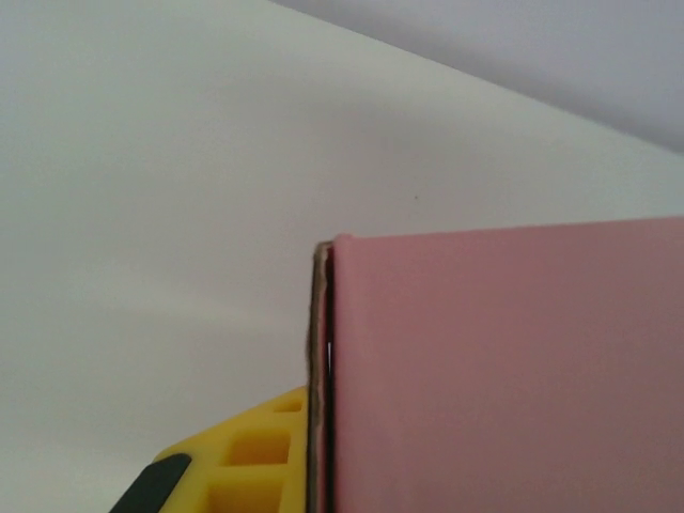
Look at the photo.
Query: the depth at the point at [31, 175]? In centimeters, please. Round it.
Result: About 25cm from the camera.
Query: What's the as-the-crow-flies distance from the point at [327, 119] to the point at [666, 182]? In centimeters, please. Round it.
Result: The distance is about 39cm.
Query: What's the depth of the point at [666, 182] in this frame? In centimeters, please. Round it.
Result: About 46cm.
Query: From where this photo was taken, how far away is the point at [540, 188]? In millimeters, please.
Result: Close to 388mm.
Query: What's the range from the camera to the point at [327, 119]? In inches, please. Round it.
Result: 13in.
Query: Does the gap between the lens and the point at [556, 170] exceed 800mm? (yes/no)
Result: no
